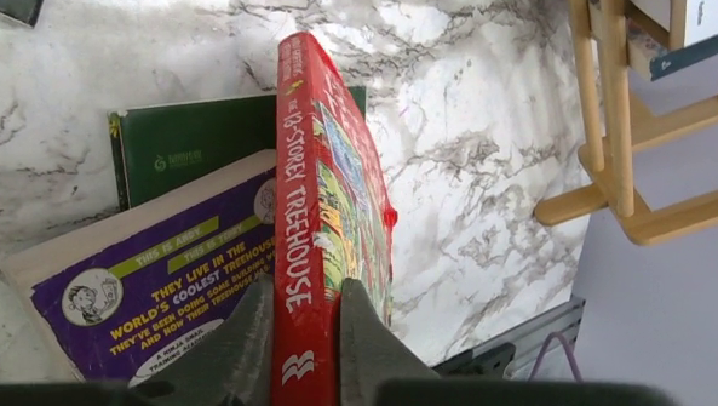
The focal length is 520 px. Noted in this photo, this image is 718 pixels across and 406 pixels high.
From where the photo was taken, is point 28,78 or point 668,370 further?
point 668,370

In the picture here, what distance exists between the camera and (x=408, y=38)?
1.164ft

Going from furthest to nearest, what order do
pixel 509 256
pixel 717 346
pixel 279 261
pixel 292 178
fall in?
1. pixel 717 346
2. pixel 509 256
3. pixel 292 178
4. pixel 279 261

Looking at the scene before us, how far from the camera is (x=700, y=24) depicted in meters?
0.326

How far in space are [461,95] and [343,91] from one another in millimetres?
201

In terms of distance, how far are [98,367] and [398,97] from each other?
0.816 ft

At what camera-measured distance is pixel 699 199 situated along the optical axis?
510 mm

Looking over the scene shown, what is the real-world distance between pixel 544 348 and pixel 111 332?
0.631 meters

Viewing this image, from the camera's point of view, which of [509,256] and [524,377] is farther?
[524,377]

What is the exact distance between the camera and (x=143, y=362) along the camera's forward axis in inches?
8.57

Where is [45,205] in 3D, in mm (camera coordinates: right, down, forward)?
(-130, 1, 210)

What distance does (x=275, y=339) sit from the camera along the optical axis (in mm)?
113

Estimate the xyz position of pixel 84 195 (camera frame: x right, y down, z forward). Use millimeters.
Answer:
(-119, -3, 221)

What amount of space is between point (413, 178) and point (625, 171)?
217 millimetres

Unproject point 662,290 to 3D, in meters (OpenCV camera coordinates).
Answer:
(0.399, 0.115, 0.697)

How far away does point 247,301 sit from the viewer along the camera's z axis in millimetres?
119

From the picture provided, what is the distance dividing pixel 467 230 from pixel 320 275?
0.371 metres

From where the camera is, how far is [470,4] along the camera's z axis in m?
0.397

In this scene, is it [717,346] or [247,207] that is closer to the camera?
[247,207]

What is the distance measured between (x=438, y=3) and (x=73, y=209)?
10.71 inches

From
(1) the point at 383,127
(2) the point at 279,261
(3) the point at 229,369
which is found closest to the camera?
(3) the point at 229,369

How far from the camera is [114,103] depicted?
222mm

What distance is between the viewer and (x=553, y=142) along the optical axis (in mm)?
572
